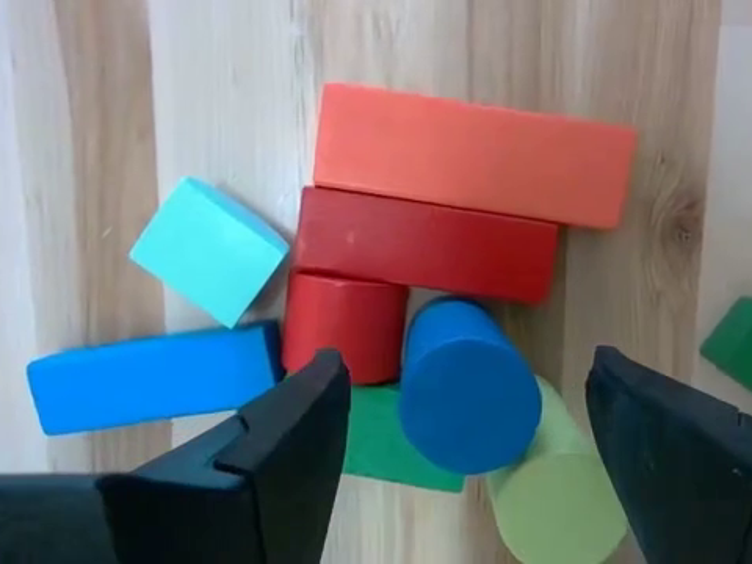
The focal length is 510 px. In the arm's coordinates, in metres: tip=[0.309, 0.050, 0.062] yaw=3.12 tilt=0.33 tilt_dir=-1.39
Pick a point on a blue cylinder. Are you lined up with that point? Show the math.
Blue cylinder: at (461, 384)
Spot straight below the gripper: (466, 375)
Offset right in the image ≈ -0.001 m
Offset up in the image ≈ -0.002 m
Image right, in the arm's axes = (cos(yaw), sin(yaw)) = (cos(3.12), sin(3.12)) = (-1.000, 0.022)
Image up, in the arm's axes = (-sin(yaw), cos(yaw)) = (-0.022, -1.000)
Move = offset right × image right + offset up × image up = -0.001 × (-1.000, 0.022) + (-0.002) × (-0.022, -1.000) = (0.001, 0.002) m
New position = tip + move = (0.309, 0.050) + (0.001, 0.002) = (0.310, 0.052) m
Distance to move = √(0.001² + 0.002²) = 0.002 m
Lined up (within 0.02 m)? 0.002 < 0.02, so yes
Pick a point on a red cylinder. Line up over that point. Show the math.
Red cylinder: at (345, 320)
Spot straight below the gripper: (466, 375)
Offset right in the image ≈ -0.034 m
Offset up in the image ≈ 0.008 m
Image right, in the arm's axes = (cos(yaw), sin(yaw)) = (cos(3.12), sin(3.12)) = (-1.000, 0.022)
Image up, in the arm's axes = (-sin(yaw), cos(yaw)) = (-0.022, -1.000)
Move = offset right × image right + offset up × image up = -0.034 × (-1.000, 0.022) + 0.008 × (-0.022, -1.000) = (0.034, -0.009) m
New position = tip + move = (0.309, 0.050) + (0.034, -0.009) = (0.343, 0.041) m
Distance to move = √(0.034² + (-0.009)²) = 0.035 m
Already lined up (within 0.02 m)? 0.035 ≥ 0.02, so no
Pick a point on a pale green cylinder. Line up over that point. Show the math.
Pale green cylinder: at (564, 502)
Spot straight below the gripper: (466, 375)
Offset right in the image ≈ 0.022 m
Offset up in the image ≈ -0.029 m
Image right, in the arm's axes = (cos(yaw), sin(yaw)) = (cos(3.12), sin(3.12)) = (-1.000, 0.022)
Image up, in the arm's axes = (-sin(yaw), cos(yaw)) = (-0.022, -1.000)
Move = offset right × image right + offset up × image up = 0.022 × (-1.000, 0.022) + (-0.029) × (-0.022, -1.000) = (-0.021, 0.029) m
New position = tip + move = (0.309, 0.050) + (-0.021, 0.029) = (0.288, 0.079) m
Distance to move = √((-0.021)² + 0.029²) = 0.036 m
Already lined up (within 0.02 m)? 0.036 ≥ 0.02, so no
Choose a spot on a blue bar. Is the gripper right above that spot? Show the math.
Blue bar: at (149, 376)
Spot straight below the gripper: (466, 375)
Offset right in the image ≈ -0.095 m
Offset up in the image ≈ -0.010 m
Image right, in the arm's axes = (cos(yaw), sin(yaw)) = (cos(3.12), sin(3.12)) = (-1.000, 0.022)
Image up, in the arm's axes = (-sin(yaw), cos(yaw)) = (-0.022, -1.000)
Move = offset right × image right + offset up × image up = -0.095 × (-1.000, 0.022) + (-0.010) × (-0.022, -1.000) = (0.095, 0.008) m
New position = tip + move = (0.309, 0.050) + (0.095, 0.008) = (0.404, 0.058) m
Distance to move = √(0.095² + 0.008²) = 0.095 m
Lined up (within 0.02 m)? 0.095 ≥ 0.02, so no
